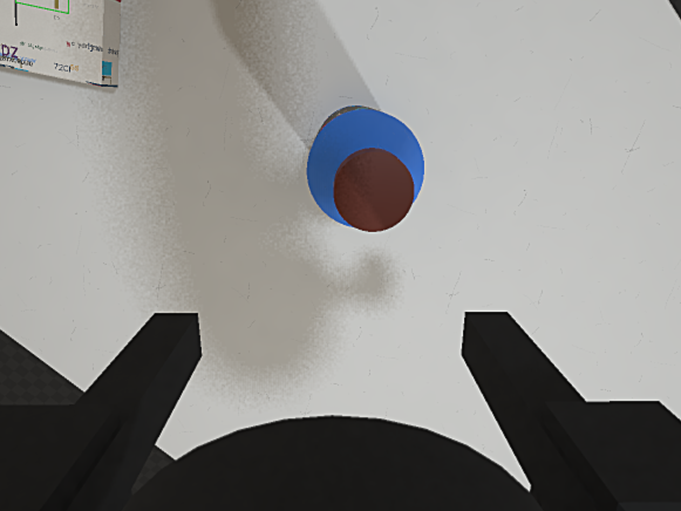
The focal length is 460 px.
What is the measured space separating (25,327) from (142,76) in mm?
224

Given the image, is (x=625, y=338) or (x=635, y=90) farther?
(x=625, y=338)

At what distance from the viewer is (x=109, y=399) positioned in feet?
0.329

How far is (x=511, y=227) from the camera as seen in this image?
1.128 ft

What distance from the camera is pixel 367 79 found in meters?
0.308

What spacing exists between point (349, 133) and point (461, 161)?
157 millimetres

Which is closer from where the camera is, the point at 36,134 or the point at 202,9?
the point at 202,9

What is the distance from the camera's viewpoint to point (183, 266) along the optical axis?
35.1 cm

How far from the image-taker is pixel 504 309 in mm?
366

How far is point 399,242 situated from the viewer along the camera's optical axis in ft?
1.137

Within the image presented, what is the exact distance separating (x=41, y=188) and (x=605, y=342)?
45.4cm

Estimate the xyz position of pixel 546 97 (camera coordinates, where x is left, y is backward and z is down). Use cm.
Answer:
(-14.1, -31.3, -10.8)

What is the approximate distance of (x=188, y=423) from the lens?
400mm

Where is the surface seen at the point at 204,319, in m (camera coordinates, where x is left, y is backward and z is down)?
(0.109, -0.366, 0.051)

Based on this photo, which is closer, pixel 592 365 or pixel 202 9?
pixel 202 9

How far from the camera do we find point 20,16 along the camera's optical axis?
27.2 centimetres

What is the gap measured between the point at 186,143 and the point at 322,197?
0.528 feet
